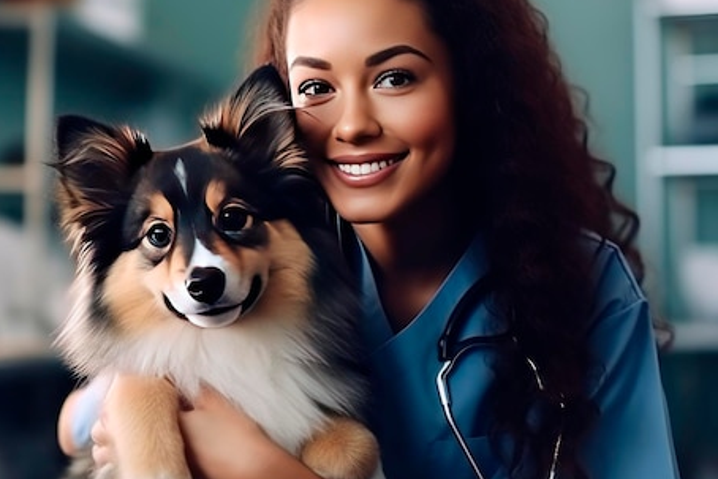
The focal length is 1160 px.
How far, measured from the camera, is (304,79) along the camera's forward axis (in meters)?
0.86

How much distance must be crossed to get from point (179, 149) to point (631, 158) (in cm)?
333

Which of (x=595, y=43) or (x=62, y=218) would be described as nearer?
(x=62, y=218)

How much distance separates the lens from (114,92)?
3.70 metres

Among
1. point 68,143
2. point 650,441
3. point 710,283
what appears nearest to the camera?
point 68,143

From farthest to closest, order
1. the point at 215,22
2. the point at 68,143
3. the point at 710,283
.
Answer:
the point at 215,22, the point at 710,283, the point at 68,143

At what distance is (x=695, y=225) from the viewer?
3.82 metres

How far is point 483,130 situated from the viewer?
3.24ft

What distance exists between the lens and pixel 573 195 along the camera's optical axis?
3.39 feet

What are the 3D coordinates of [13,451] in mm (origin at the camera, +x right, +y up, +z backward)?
(-601, -369, -2007)

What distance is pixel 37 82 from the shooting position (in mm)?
2848

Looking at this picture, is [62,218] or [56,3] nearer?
[62,218]

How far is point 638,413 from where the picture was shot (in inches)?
38.3

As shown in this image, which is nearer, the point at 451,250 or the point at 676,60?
the point at 451,250

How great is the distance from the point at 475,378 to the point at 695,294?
8.74 feet

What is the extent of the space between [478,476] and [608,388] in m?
0.14

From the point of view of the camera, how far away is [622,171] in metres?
3.94

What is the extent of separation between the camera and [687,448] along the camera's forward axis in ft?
11.5

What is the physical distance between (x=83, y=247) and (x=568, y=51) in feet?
10.9

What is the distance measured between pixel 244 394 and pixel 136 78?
3.08 m

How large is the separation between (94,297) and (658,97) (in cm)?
318

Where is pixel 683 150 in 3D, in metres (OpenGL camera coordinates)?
(0.98, 0.27, -3.53)

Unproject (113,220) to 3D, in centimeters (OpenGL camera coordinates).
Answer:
(-17, 1, -81)
